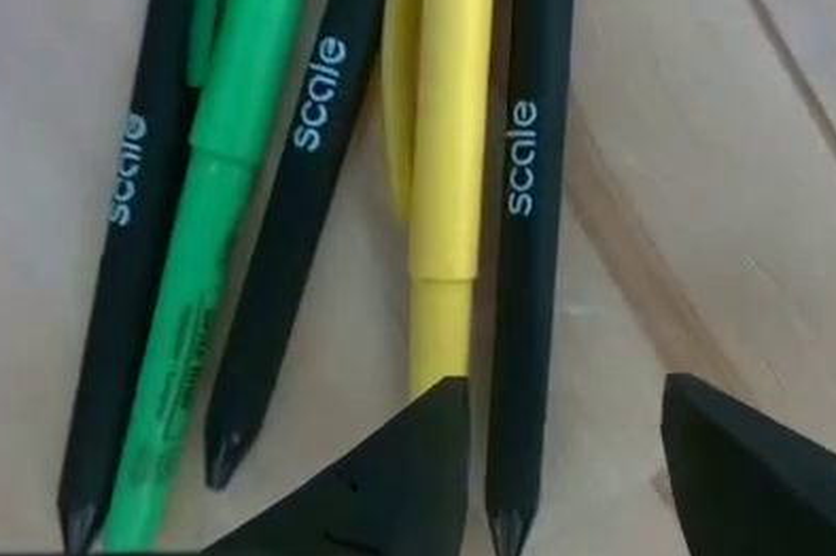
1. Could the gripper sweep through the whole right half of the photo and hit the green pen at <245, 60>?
no
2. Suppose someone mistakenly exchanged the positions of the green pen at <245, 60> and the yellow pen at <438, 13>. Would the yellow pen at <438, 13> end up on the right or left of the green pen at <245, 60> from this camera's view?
left
